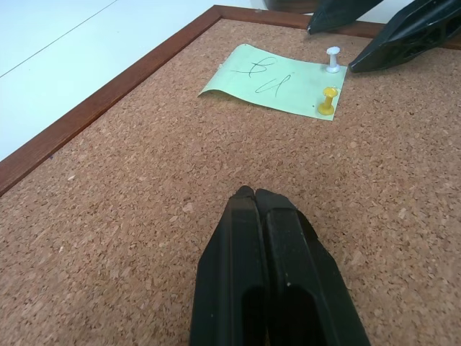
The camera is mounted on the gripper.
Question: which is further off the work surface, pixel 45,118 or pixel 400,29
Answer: Pixel 400,29 is higher.

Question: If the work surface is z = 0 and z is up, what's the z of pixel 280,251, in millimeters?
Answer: It's 36mm up.

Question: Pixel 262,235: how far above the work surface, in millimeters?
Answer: Its height is 32mm.

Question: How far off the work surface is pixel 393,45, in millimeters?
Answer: Its height is 25mm.

